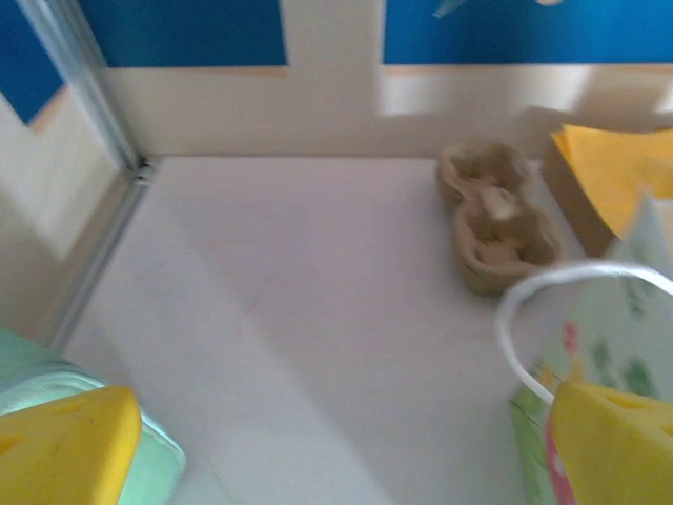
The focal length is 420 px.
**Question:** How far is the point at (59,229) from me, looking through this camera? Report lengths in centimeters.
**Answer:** around 53.2cm

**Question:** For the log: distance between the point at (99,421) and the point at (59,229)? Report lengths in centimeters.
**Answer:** around 55.3cm

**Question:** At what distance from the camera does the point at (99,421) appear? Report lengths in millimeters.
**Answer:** around 81mm

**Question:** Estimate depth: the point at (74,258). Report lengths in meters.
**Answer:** around 0.547m

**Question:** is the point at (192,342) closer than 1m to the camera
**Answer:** yes

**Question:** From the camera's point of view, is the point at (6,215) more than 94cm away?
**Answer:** no

